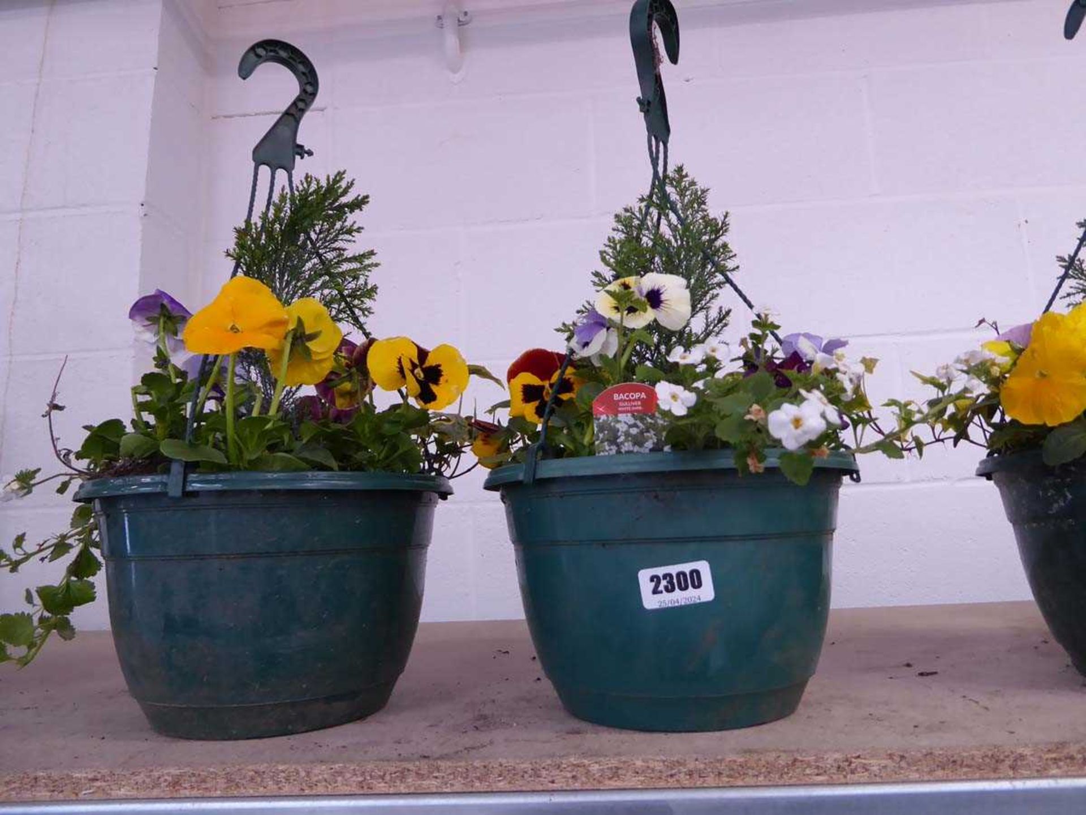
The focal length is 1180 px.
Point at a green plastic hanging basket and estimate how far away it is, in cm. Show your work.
Location: (265, 593)
Endpoints: (112, 613), (425, 570)
Apparent size = sqrt((425 - 112)**2 + (613 - 570)**2) = 316 px
Actual size ~ 22.1 cm
Distance from the camera = focal length * actual size / apparent size = 1180 * 22.1 / 316 = 82.5 cm
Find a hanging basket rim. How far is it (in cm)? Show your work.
Location: (262, 485)
Endpoints: (76, 491), (448, 481)
Apparent size = sqrt((448 - 76)**2 + (491 - 481)**2) = 372 px
Actual size ~ 26.0 cm
Distance from the camera = focal length * actual size / apparent size = 1180 * 26.0 / 372 = 82.5 cm
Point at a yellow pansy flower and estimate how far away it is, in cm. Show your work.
Location: (237, 320)
Endpoints: (184, 338), (283, 305)
Apparent size = sqrt((283 - 184)**2 + (338 - 305)**2) = 104 px
Actual size ~ 7.3 cm
Distance from the camera = focal length * actual size / apparent size = 1180 * 7.3 / 104 = 82.8 cm
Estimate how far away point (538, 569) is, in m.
0.840
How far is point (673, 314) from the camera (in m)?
0.865
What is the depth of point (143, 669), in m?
0.831
